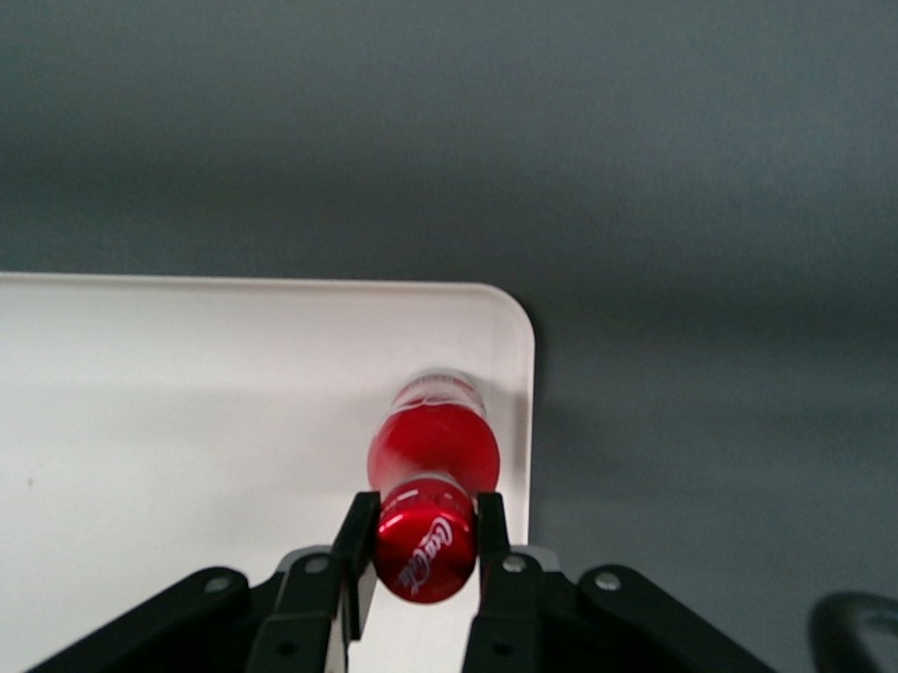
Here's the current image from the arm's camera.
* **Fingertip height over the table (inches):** 6
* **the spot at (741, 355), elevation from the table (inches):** 0
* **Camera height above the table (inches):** 12
